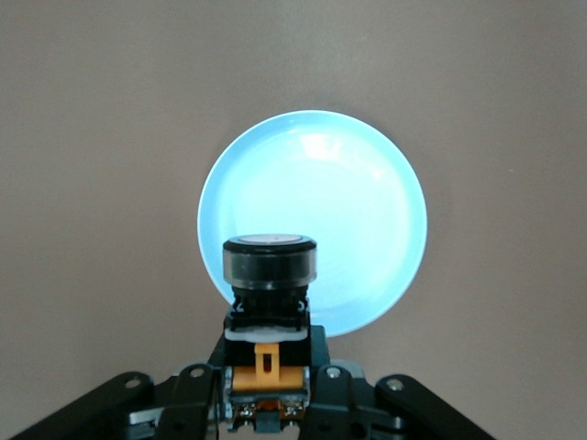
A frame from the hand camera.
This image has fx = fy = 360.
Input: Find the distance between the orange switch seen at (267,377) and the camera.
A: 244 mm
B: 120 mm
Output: B
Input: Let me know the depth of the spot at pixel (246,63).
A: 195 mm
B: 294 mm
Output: B
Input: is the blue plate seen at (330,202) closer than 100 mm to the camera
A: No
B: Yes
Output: A
